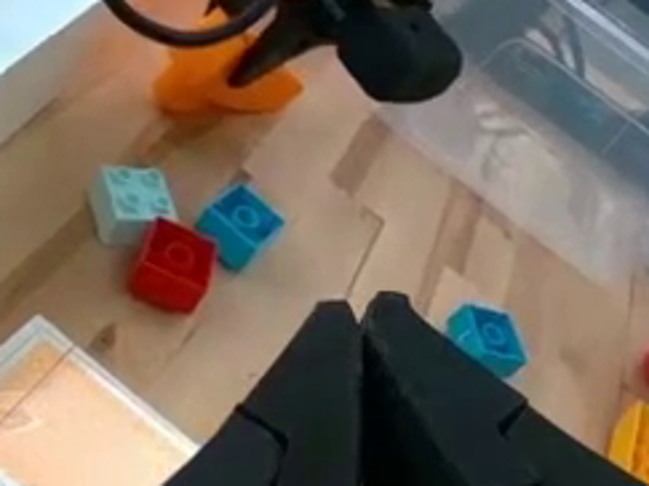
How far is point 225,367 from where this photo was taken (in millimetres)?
386

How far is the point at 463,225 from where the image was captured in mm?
567

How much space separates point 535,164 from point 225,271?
9.62 inches

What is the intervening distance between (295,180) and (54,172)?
0.148m

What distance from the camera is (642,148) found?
535mm

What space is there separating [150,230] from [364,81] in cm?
11.9

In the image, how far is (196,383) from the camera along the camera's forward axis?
37.2 centimetres

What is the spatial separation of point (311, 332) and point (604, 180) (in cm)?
49.9

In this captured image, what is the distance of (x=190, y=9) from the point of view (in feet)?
1.836

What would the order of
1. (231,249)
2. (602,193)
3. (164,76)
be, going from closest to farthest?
(231,249)
(164,76)
(602,193)

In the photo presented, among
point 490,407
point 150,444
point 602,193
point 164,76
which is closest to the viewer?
point 490,407

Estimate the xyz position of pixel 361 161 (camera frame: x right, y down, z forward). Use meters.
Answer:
(0.023, -0.052, 0.550)

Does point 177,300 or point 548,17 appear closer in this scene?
point 177,300

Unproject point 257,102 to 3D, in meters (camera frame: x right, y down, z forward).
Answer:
(-0.041, -0.084, 0.514)

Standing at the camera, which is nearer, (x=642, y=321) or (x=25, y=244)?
(x=25, y=244)

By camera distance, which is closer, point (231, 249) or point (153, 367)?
point (153, 367)

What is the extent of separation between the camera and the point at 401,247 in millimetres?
515

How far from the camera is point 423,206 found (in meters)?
0.556

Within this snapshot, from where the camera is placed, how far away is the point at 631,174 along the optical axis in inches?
21.60

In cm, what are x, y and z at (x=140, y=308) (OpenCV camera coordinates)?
(-8.2, 2.8, 38.0)

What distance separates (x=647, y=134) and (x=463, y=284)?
14.3 cm

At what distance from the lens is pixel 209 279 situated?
0.415 m

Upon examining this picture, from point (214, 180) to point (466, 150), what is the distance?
7.70 inches
